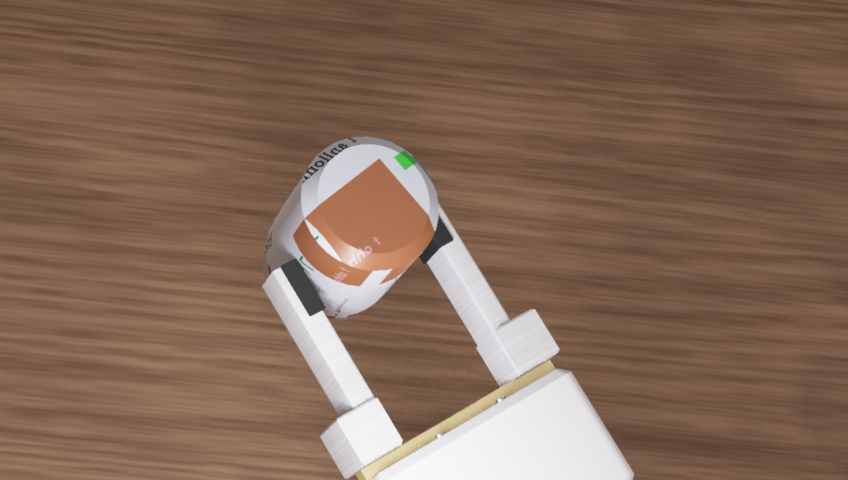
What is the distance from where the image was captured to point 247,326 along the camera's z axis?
1.023 meters

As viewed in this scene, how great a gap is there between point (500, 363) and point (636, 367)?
244 millimetres

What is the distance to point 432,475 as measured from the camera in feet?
2.539

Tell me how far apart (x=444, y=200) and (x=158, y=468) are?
9.29 inches

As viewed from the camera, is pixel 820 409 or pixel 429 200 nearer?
pixel 429 200

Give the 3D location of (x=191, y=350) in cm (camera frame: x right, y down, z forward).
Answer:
(-13.2, 6.3, 101.3)

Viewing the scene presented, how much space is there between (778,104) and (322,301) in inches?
17.07

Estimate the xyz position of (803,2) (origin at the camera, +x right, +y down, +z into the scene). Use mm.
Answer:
(248, -155, 1168)

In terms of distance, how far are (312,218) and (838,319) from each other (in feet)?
1.426

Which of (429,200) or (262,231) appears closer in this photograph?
(429,200)

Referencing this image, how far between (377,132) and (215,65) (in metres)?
0.107

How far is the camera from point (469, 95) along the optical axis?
1.105 meters

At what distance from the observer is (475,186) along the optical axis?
108.0 centimetres

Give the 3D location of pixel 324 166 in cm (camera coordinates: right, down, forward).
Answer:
(-4.3, -3.2, 77.4)

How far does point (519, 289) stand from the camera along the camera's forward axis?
1057mm

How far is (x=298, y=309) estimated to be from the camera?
78.9cm

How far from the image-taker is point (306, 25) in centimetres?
110.8

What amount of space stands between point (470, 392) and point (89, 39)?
1.037 ft

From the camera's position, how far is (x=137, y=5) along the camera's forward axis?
1.097 meters

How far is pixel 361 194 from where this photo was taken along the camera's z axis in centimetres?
77.4

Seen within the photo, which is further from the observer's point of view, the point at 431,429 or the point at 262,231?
the point at 262,231
